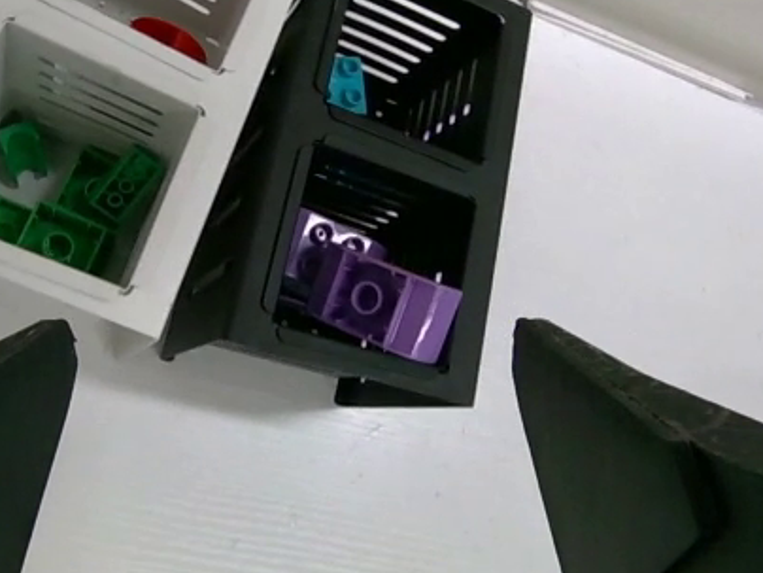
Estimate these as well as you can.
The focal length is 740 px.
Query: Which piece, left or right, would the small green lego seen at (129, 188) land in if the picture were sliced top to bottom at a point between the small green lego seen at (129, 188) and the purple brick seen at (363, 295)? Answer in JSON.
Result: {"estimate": "left"}
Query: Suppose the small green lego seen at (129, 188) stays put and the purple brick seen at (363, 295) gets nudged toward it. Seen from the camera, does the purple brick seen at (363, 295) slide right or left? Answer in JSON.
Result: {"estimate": "left"}
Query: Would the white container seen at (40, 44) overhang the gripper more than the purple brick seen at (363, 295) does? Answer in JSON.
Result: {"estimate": "yes"}
